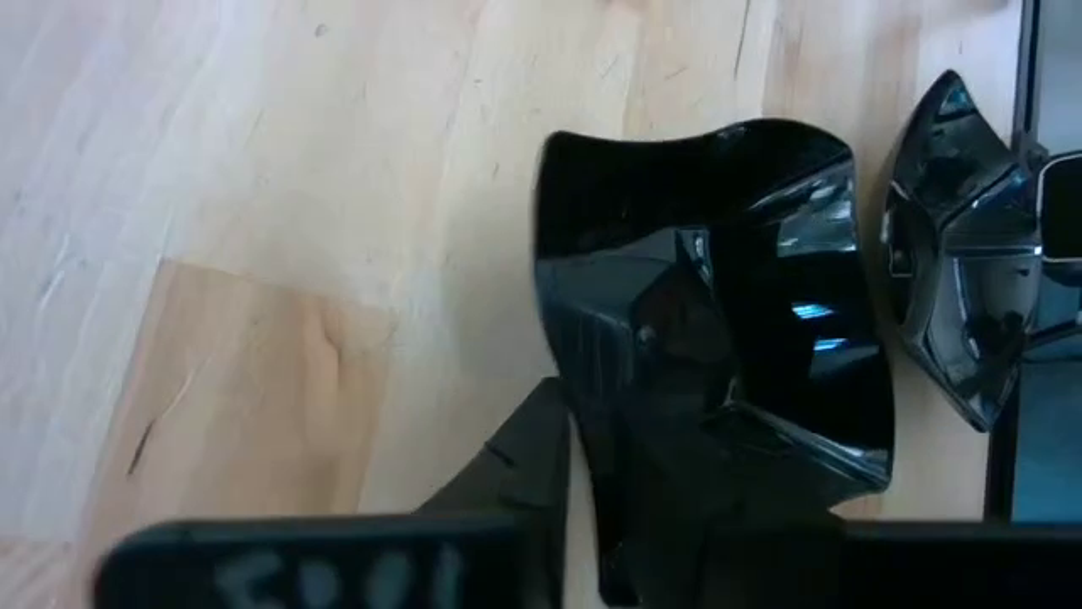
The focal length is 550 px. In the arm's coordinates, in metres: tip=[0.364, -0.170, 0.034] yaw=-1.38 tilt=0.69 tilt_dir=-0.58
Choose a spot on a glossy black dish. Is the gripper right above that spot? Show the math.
Glossy black dish: at (707, 315)
Going straight down, the gripper lands at: (549, 401)
Gap right in the picture: about 0.021 m
Gap up in the picture: about 0.018 m
Picture right, in the arm's axes = (cos(yaw), sin(yaw)) = (cos(-1.38), sin(-1.38)) = (0.190, -0.982)
Picture up, in the arm's axes = (-sin(yaw), cos(yaw)) = (0.982, 0.190)
Move = gap right * picture right + gap up * picture up = 0.021 * (0.190, -0.982) + 0.018 * (0.982, 0.190) = (0.022, -0.017) m
Goal = tip + move = (0.364, -0.170) + (0.022, -0.017) = (0.386, -0.187) m
Distance to move = sqrt(0.022^2 + (-0.017)^2) = 0.028 m
Lined up (within 0.02 m)? 0.028 >= 0.02, so no
